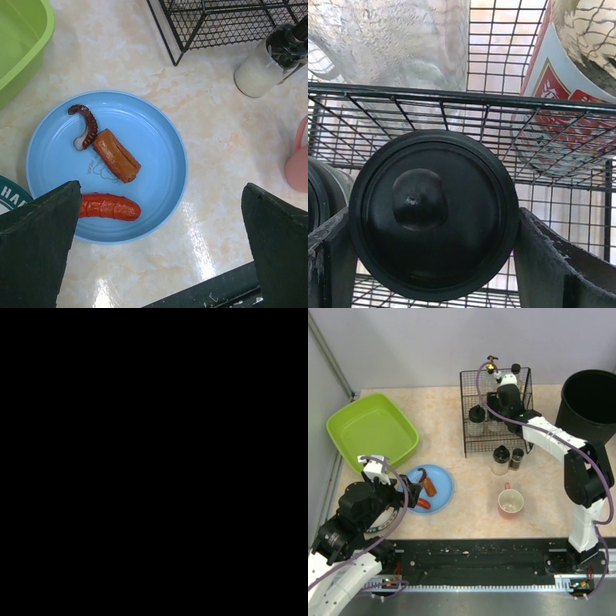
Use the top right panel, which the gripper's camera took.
(1) The black cap at (433, 182) width (cm)?
Solution: 5.5cm
